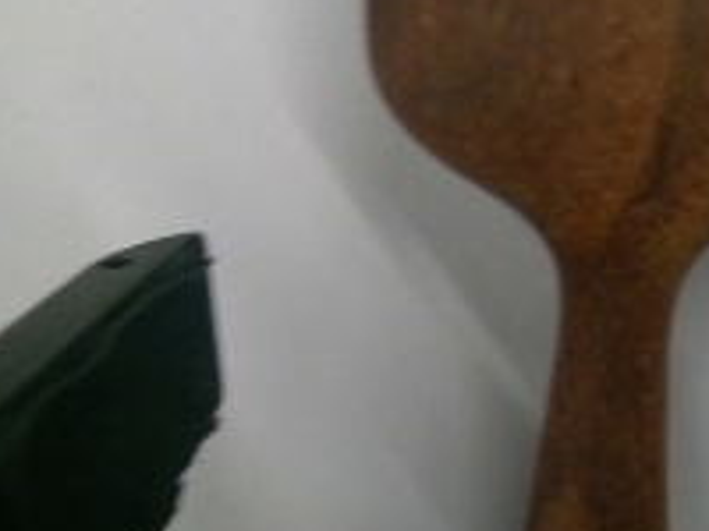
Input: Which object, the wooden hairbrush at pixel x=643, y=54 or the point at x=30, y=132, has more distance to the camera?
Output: the point at x=30, y=132
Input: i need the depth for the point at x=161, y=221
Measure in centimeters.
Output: 14.9cm
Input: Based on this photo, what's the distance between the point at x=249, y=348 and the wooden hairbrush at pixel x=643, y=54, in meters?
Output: 0.086m
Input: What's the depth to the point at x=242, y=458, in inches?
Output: 5.7in
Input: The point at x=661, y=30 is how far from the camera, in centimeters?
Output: 9.3cm
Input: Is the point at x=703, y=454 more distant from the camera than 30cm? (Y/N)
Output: N
